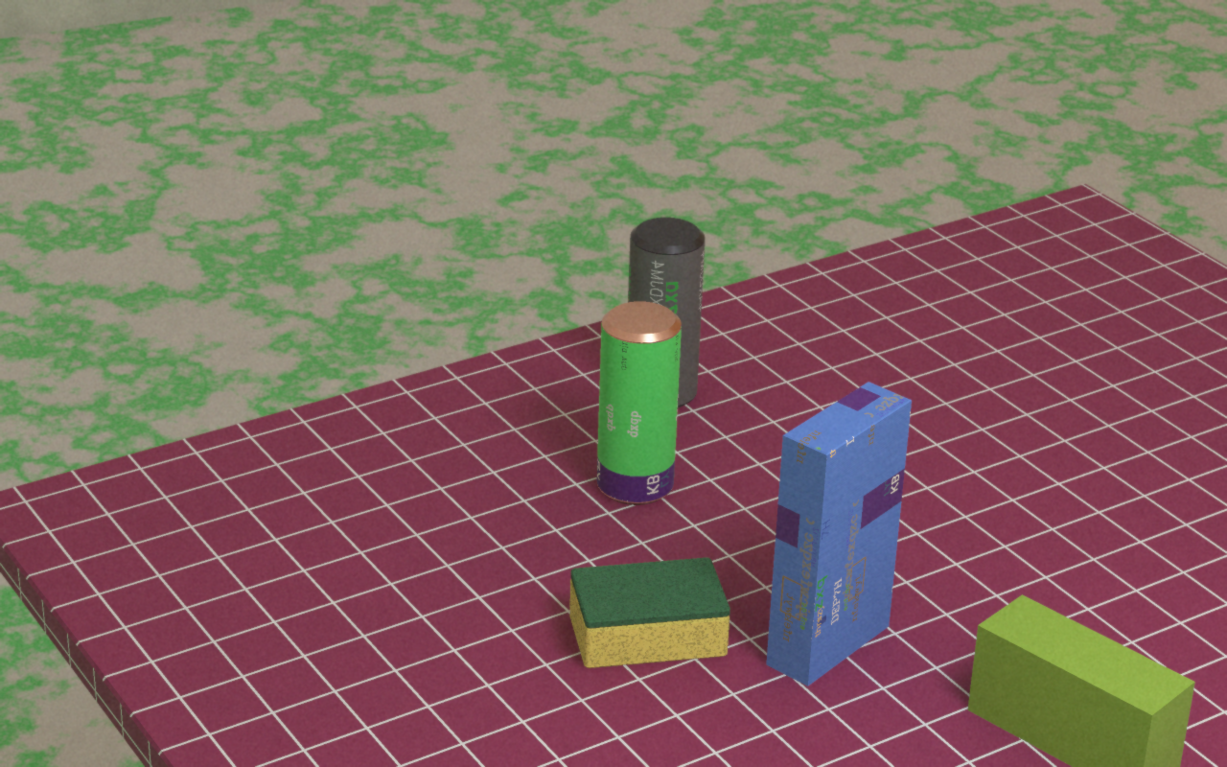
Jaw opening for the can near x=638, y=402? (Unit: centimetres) about 5 cm
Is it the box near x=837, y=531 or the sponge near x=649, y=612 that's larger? the box
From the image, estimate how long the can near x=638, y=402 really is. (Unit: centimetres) about 14 cm
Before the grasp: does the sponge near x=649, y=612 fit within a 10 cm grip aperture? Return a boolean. true
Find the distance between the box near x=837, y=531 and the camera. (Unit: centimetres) about 156 cm
